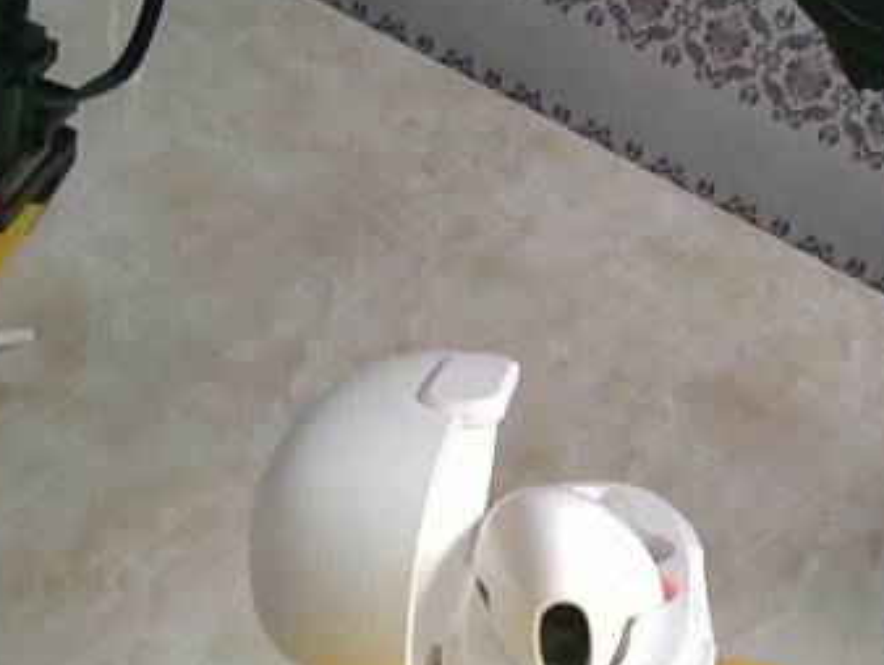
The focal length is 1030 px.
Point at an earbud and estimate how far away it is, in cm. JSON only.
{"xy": [563, 569], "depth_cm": 7.3}
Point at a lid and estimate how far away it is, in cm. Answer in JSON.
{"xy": [370, 503], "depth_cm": 7.1}
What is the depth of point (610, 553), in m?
0.08
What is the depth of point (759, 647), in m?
0.42
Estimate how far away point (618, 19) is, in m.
0.70
